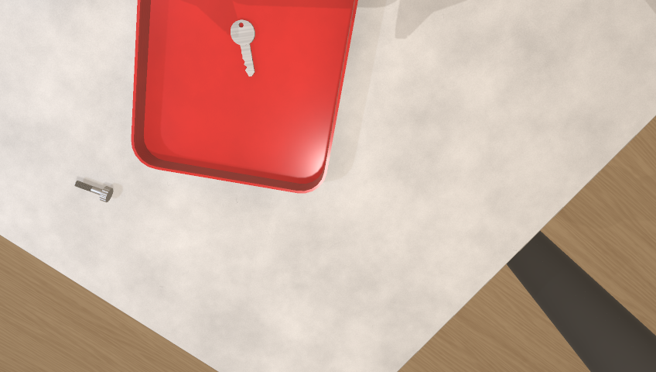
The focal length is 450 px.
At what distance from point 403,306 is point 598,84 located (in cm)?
27.4

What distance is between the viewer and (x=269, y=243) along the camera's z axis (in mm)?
446

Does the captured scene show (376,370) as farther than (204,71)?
Yes

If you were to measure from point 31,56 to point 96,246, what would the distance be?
18.2cm

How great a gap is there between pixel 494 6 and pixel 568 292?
462 mm

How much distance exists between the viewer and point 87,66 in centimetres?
39.7

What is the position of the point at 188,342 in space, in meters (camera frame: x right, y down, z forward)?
(-0.148, 0.165, 0.481)

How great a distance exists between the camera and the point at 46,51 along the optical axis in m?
0.393

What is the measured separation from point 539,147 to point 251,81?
0.267 m

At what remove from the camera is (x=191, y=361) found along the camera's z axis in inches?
61.67

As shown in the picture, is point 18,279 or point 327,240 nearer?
point 327,240

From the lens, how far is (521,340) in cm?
153.0

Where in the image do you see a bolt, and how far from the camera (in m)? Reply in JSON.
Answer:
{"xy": [102, 193], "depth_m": 0.417}

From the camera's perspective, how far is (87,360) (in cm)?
156.9

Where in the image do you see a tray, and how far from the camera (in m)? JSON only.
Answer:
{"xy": [230, 107], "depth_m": 0.403}

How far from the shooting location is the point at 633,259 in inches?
56.52

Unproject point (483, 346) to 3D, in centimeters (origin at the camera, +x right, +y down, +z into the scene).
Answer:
(52.7, 54.0, 153.7)

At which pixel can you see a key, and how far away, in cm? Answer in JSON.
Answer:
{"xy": [244, 42], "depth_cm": 38.3}

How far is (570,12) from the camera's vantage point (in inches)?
14.97
